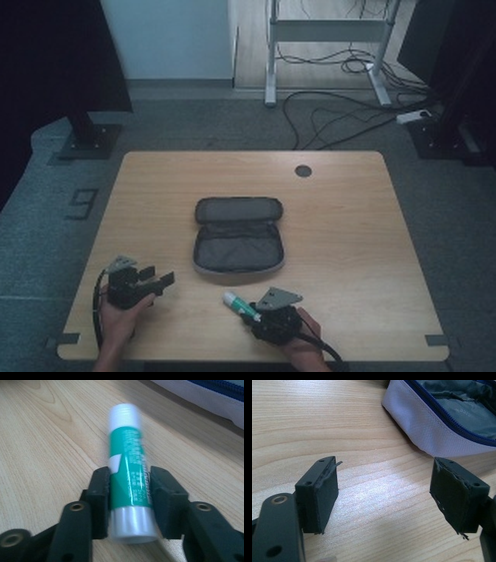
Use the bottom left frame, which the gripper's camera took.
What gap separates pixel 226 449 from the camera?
12.9 cm

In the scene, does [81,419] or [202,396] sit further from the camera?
[81,419]

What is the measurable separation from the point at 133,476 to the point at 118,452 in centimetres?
1.8

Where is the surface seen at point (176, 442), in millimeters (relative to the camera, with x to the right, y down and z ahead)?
(44, -23, 136)

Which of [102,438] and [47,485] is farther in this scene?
[102,438]

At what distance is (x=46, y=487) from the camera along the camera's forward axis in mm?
120

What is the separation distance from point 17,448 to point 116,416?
94mm

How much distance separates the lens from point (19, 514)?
10.9 cm

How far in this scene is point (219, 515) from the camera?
64mm

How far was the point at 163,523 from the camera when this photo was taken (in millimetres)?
75

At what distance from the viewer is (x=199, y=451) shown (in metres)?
0.13

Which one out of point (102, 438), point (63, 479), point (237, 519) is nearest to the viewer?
point (237, 519)

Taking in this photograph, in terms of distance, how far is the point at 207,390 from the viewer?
0.12 metres

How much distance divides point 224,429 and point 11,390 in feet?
0.77

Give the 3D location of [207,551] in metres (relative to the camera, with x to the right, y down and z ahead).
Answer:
(0.026, 0.025, 0.052)

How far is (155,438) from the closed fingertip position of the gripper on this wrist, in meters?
0.05

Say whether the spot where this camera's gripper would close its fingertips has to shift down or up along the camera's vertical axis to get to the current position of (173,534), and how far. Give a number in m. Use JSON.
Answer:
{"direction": "down", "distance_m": 0.022}

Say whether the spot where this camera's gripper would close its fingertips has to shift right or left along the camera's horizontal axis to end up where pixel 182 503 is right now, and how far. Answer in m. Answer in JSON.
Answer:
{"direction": "right", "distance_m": 0.021}

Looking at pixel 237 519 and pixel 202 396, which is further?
pixel 202 396

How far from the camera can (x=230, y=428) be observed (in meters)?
0.14

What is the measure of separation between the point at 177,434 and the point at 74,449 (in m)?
0.09

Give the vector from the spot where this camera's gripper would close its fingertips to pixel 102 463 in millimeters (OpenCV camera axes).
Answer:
(-20, -12, 16)

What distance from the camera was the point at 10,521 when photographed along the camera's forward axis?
0.11 metres

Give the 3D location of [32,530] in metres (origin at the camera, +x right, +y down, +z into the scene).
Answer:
(-0.057, 0.038, 0.103)

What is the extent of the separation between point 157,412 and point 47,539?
5.48 inches

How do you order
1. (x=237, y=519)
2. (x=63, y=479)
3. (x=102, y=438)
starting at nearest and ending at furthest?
(x=237, y=519) < (x=63, y=479) < (x=102, y=438)
